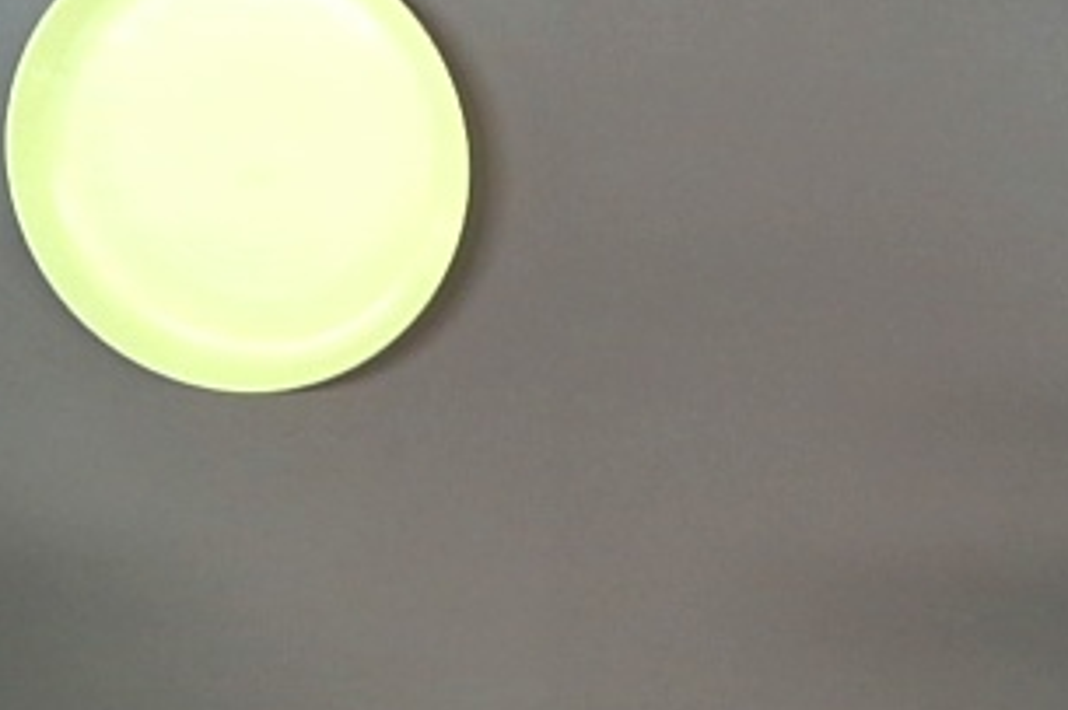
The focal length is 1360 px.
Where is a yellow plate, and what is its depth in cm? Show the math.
Position in the image: (232, 131)
Edge pixels: (8, 157), (467, 157)
Size in pixels = 467 − 8 = 459 px
Actual size ≈ 18.4 cm
Depth = focal length × actual size ÷ size in pixels = 1360 × 18.4 ÷ 459 = 54.5 cm
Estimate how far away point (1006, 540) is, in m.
0.57
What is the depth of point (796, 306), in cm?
55.7
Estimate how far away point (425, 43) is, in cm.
52.7
